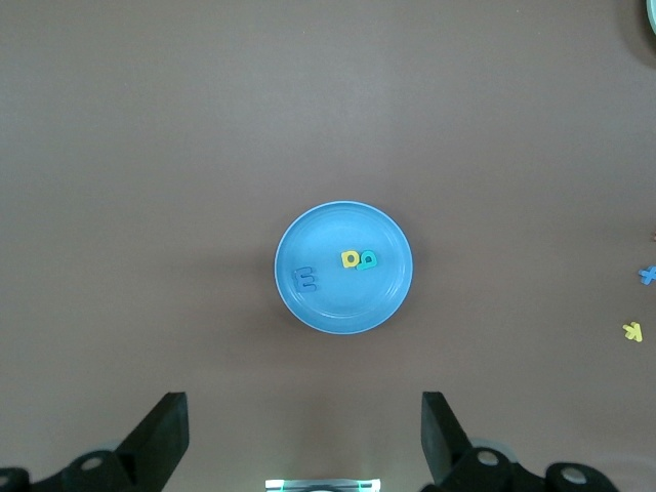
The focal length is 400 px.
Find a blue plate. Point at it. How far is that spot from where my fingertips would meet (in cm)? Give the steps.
Where the fingertips would meet: pixel (306, 400), depth: about 16.4 cm
Blue plate: pixel (342, 269), depth: about 59.1 cm
Ahead = object depth - fingertip depth = 59.1 - 16.4 = 42.7 cm
Right of the fingertips: about 2.8 cm
Down from the fingertips: about -3.5 cm
Distance = sqrt(ahead^2 + right^2 + down^2) = sqrt(42.7^2 + 2.8^2 + (-3.5)^2) = 42.9 cm
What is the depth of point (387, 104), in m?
0.549
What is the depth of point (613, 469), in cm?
68.7
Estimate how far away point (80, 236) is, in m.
0.575
